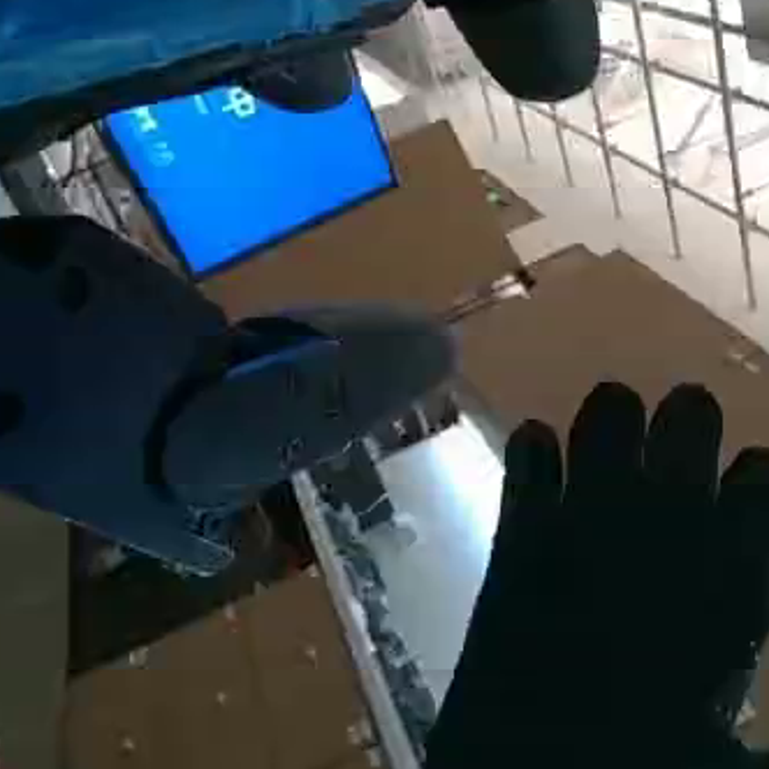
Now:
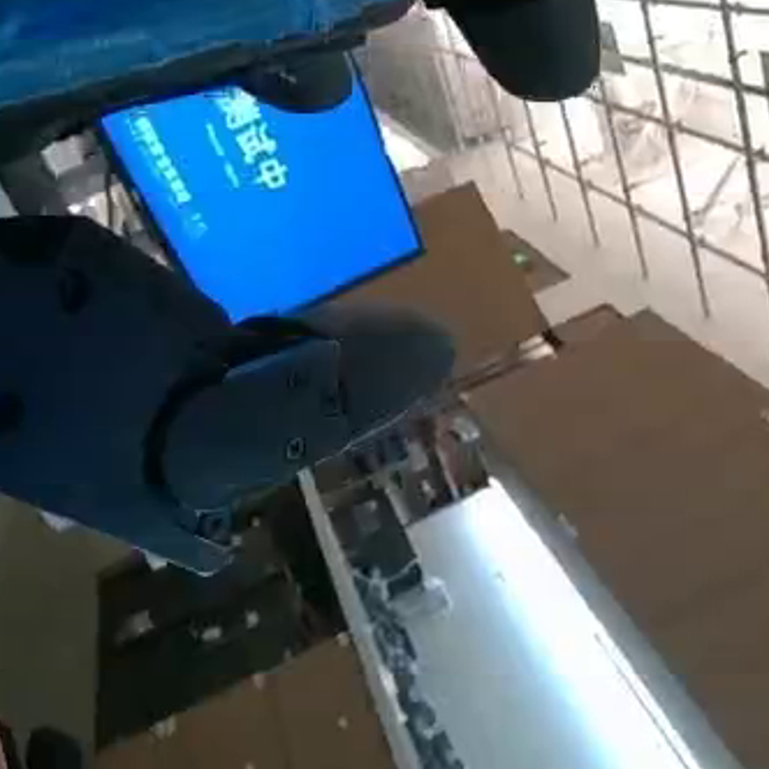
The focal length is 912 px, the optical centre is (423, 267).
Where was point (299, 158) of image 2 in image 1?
hidden
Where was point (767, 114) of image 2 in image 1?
[745, 54]
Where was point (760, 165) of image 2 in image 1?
[736, 106]
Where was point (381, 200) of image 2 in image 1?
[354, 138]
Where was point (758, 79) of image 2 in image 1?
[737, 18]
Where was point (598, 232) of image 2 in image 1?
[572, 171]
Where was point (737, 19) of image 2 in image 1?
out of view
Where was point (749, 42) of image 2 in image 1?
out of view
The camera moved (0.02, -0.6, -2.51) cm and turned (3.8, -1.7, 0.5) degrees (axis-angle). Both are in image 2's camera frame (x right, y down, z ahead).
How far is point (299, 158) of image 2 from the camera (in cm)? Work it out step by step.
Match in image 1: hidden, so can't triangulate
Depth ≈ 135.8 cm
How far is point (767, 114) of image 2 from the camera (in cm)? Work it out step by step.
Match in image 1: (745, 54)
Lens distortion: small
Without the rotation = (745, 54) rotated by (-3.8, 1.7, -0.5) degrees = (770, 112)
Disparity in x = 770 − 767 = 3 px, too small to triangulate
Depth ≈ 354.5 cm
